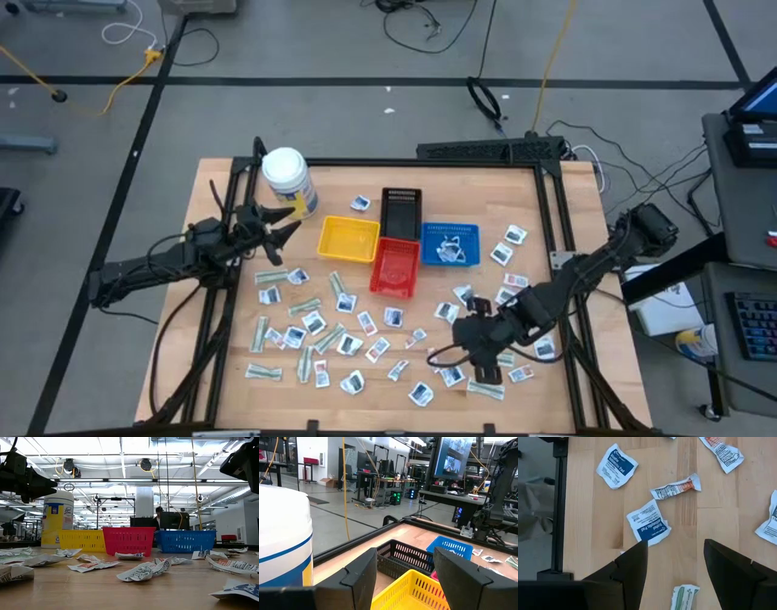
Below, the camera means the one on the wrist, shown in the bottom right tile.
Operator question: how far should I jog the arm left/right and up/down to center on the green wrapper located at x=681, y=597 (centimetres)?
1.6 centimeters right, 10.0 centimeters down.

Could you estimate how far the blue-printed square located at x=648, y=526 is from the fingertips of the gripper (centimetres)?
10.7 centimeters.

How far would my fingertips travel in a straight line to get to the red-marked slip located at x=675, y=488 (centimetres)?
10.9 centimeters.

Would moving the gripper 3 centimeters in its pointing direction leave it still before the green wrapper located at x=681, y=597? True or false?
True.

